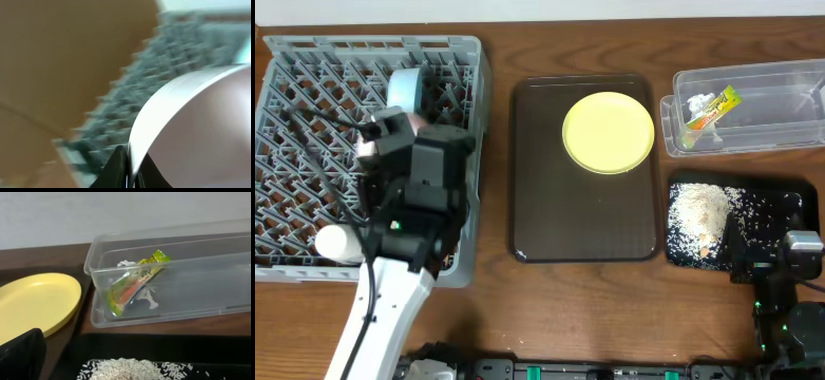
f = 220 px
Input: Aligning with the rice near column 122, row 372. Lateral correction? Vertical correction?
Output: left 3 cm, down 15 cm
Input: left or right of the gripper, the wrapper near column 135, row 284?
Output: left
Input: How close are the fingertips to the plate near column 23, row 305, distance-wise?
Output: roughly 37 cm
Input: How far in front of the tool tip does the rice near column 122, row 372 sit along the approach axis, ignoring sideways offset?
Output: roughly 11 cm
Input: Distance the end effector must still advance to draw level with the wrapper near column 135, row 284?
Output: roughly 22 cm
